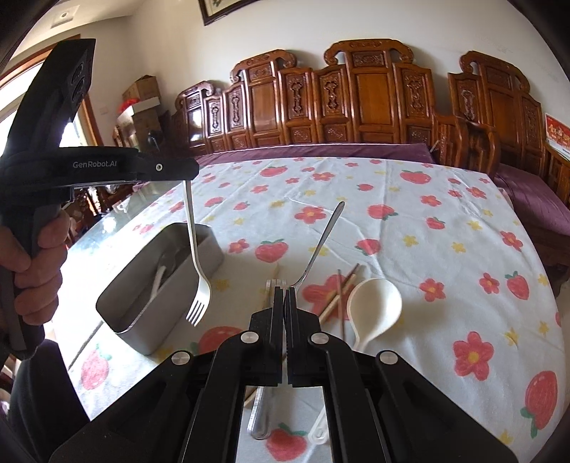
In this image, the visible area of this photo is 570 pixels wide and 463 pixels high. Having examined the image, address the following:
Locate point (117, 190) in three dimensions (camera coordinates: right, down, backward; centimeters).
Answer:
(-145.0, -43.7, -147.8)

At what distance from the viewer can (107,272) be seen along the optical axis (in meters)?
0.376

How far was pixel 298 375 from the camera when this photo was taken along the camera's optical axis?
66 millimetres

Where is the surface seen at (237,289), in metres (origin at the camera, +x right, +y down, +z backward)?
(-0.062, 0.064, -0.281)

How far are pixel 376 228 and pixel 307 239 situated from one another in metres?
0.110

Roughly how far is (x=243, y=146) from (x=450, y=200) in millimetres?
1417

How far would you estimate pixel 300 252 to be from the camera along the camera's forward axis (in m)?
0.313

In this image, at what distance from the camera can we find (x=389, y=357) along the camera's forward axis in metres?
0.064

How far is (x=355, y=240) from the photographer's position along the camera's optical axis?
30.9 cm

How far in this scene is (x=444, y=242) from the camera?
26.4 cm

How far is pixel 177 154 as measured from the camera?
1826mm

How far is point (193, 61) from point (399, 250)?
6.696ft

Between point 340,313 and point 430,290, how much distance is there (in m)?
0.115

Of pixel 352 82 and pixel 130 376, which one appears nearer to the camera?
pixel 130 376

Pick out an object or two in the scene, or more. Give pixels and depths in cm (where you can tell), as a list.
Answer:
- metal fork (265, 410): 15.3 cm
- white plastic fork (194, 256)

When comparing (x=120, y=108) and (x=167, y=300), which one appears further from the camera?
(x=120, y=108)

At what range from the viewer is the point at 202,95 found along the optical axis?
4.658 feet

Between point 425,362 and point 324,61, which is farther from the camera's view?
point 324,61
